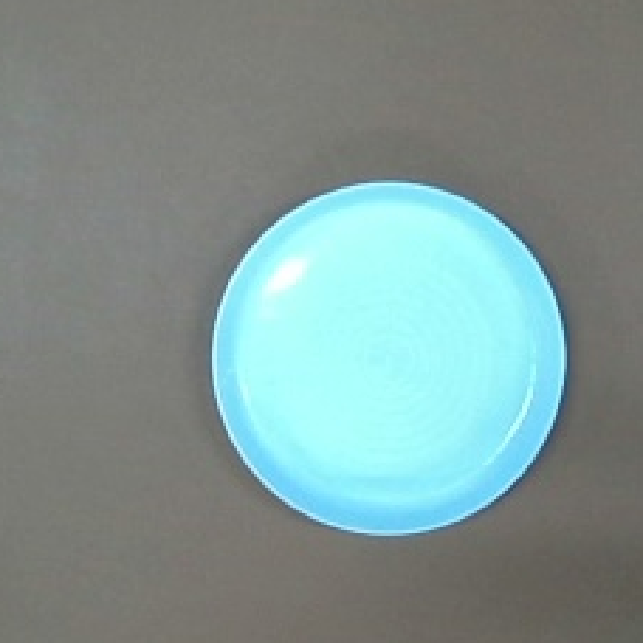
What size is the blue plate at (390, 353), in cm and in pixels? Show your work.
True span ≈ 18.7 cm
Edge pixels: (212, 359), (565, 359)
Apparent span = 565 - 212 = 353 px
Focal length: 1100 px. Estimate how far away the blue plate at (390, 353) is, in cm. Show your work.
Depth = focal length * true span / apparent span = 1100 * 18.7 / 353 = 58.3 cm
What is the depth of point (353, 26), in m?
0.583
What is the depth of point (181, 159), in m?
0.585
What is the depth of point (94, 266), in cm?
58.8
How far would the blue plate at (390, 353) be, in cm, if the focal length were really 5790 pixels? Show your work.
Depth = focal length * true span / apparent span = 5790 * 18.7 / 353 = 306.7 cm
